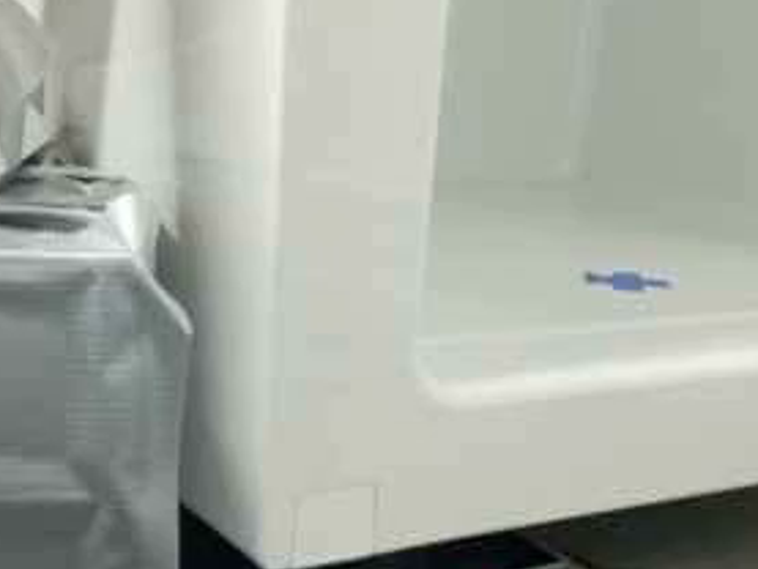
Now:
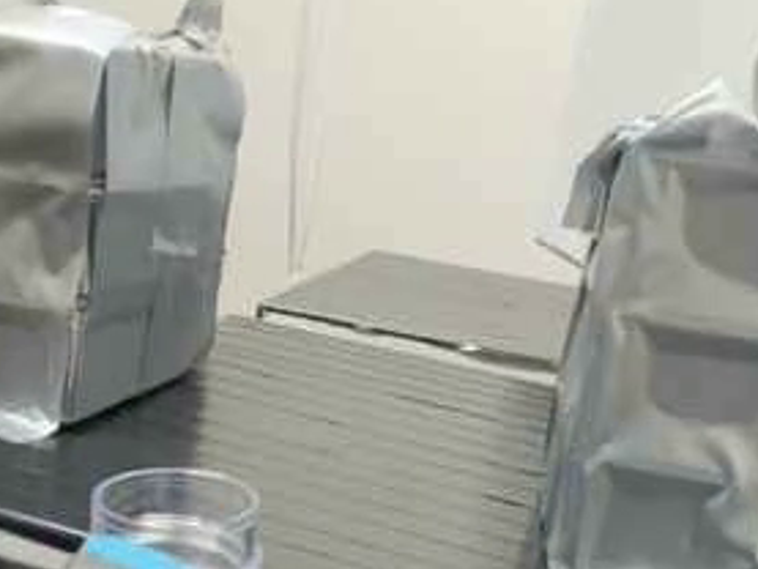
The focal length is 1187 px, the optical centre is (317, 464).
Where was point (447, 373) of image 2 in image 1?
out of view
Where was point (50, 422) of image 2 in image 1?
out of view
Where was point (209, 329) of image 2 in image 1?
out of view
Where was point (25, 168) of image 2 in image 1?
out of view
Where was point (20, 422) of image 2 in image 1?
out of view
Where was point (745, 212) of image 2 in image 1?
out of view
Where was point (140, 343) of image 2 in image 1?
out of view
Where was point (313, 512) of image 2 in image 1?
out of view
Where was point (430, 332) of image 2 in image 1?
out of view
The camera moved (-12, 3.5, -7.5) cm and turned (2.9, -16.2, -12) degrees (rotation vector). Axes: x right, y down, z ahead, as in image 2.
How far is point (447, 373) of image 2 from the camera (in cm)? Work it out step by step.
In image 1: out of view, so can't triangulate
Estimated depth ≈ 49.2 cm
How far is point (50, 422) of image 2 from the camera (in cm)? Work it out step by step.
In image 1: out of view, so can't triangulate
Estimated depth ≈ 35.8 cm
